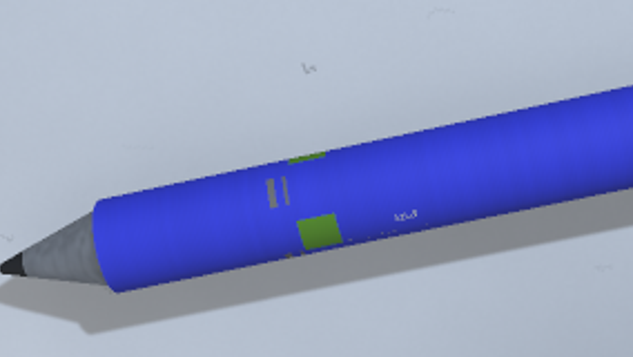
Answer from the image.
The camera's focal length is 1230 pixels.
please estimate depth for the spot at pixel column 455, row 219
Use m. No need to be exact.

0.16 m

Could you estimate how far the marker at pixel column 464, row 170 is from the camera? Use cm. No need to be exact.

16 cm

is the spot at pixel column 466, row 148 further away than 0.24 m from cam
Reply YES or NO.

NO

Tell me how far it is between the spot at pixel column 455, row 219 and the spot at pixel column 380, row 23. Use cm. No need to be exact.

3 cm

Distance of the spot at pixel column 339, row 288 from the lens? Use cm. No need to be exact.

18 cm

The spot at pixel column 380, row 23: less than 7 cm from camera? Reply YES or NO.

NO

